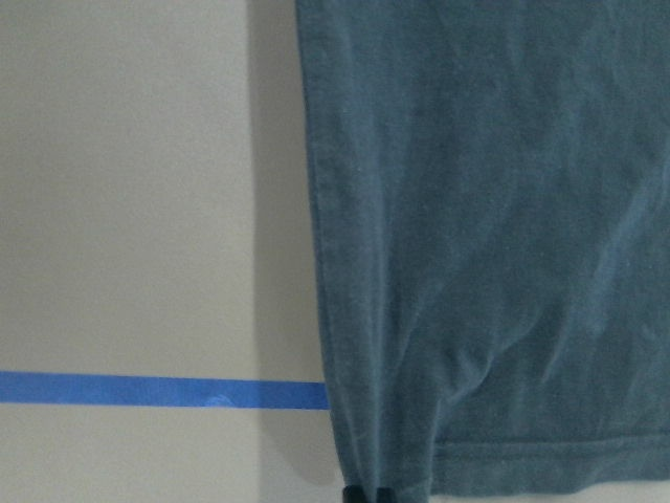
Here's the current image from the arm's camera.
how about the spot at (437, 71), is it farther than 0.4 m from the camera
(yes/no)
no
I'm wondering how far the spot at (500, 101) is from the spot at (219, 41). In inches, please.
approx. 4.3 in
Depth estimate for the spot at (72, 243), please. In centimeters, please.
approx. 15.1 cm
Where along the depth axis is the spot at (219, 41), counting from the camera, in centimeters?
approx. 15.7 cm
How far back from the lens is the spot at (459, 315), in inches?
approx. 7.4 in
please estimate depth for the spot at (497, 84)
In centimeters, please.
approx. 19.3 cm
